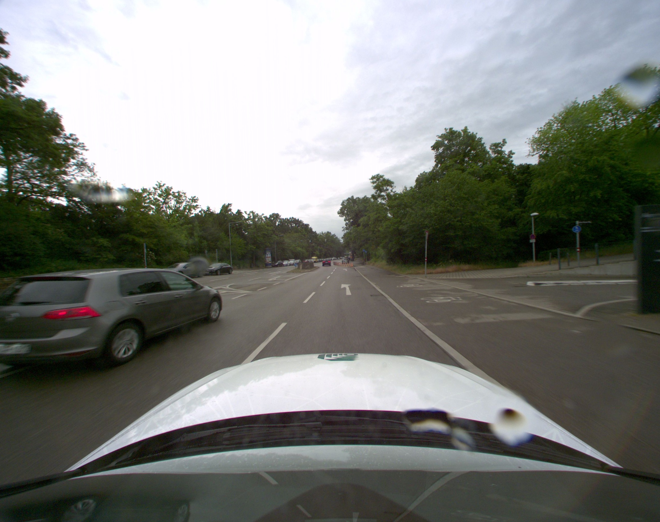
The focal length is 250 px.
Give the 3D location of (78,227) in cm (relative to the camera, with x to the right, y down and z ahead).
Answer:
(-2318, -287, 2236)

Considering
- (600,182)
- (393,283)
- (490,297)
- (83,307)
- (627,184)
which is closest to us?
(83,307)

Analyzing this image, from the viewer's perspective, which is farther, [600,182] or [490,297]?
[600,182]

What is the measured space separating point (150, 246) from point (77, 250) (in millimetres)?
5263

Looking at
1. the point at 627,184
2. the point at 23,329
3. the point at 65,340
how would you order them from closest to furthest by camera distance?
1. the point at 23,329
2. the point at 65,340
3. the point at 627,184

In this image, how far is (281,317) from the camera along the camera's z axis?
6.73 metres

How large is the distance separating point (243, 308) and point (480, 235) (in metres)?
21.3

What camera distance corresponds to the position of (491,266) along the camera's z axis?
2258 centimetres

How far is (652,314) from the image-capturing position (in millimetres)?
4687

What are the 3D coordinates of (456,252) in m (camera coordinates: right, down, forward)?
(13.70, -0.80, 27.76)

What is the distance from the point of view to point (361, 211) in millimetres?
62303

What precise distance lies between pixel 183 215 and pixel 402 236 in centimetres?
3933

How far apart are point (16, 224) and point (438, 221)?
101ft

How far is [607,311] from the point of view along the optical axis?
17.0 feet

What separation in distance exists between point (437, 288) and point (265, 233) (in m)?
44.9

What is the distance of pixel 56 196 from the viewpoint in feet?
73.5

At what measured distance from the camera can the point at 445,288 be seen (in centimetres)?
1100

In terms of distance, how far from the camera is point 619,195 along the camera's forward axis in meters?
18.3

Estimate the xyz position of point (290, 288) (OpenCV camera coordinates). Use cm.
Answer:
(-251, 162, 1396)

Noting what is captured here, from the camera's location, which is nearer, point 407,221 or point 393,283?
point 393,283

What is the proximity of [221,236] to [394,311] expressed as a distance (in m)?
40.3

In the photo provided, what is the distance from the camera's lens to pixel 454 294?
910 cm

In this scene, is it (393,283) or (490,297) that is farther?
(393,283)
